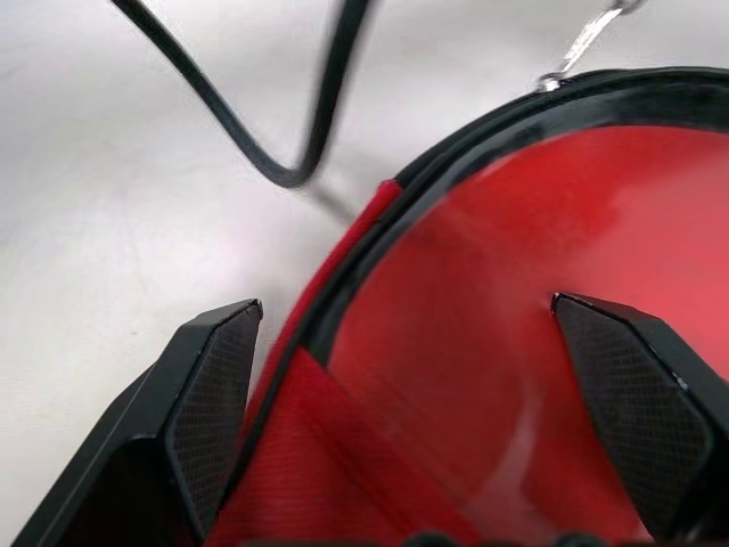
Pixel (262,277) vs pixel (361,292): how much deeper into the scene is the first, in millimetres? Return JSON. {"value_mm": 36}
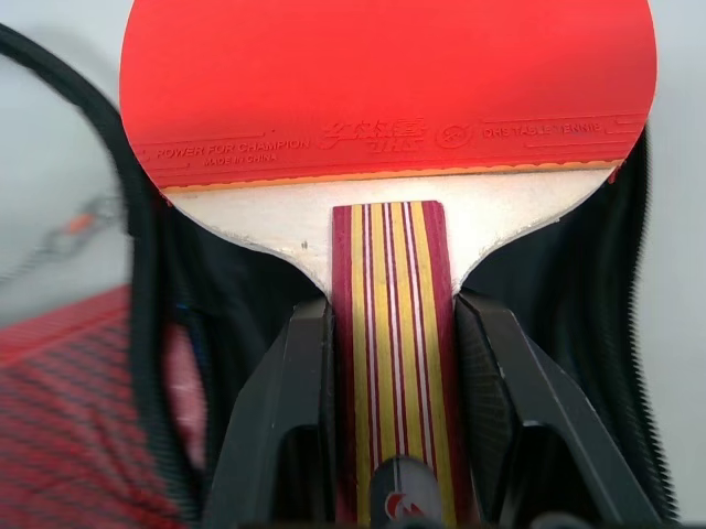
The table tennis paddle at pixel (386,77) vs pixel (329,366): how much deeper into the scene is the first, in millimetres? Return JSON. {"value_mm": 30}
